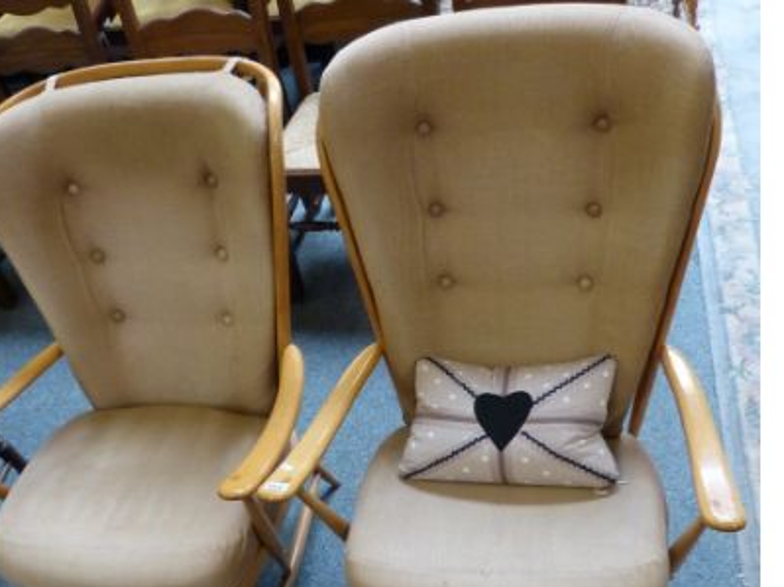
### What's the range from the camera to the upholstered seat cushion at (511, 560) (feet)? Round it. Digits only.
6

### What's the range from the camera to the light beech wood frame at (258, 452) (feet)? Round it. Digits only.
6

### What's the range from the camera to the chair backrest at (148, 224) (feet)? Round it. Digits only.
7

